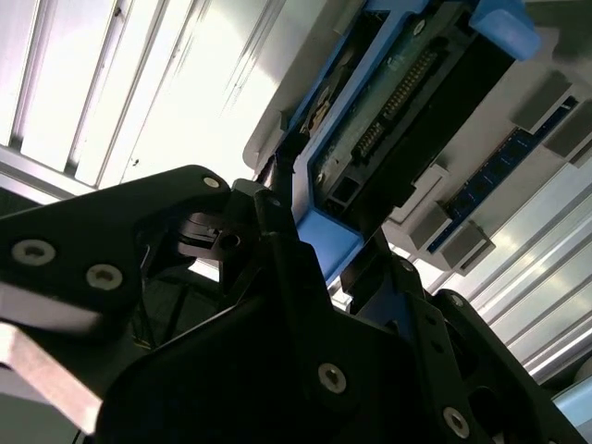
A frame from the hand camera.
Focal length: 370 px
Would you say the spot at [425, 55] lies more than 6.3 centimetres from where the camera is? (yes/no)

yes

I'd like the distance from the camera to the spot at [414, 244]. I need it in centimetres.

29.0 centimetres or so.

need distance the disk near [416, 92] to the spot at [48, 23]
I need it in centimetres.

I get 24.6 centimetres.

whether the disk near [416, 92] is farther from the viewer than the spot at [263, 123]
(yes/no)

no

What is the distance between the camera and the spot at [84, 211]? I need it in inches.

About 2.9 inches from the camera.

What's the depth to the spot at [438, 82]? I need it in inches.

I'd say 4.0 inches.

